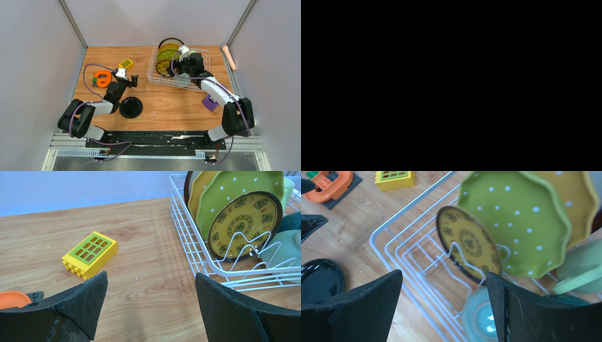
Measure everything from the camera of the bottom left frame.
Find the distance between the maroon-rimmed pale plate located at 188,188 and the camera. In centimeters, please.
37.1
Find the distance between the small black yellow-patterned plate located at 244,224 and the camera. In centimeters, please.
30.9
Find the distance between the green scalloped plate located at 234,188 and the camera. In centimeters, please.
32.0
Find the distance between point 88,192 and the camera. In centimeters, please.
44.4
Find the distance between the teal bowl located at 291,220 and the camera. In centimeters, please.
36.4
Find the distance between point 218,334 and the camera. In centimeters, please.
9.9
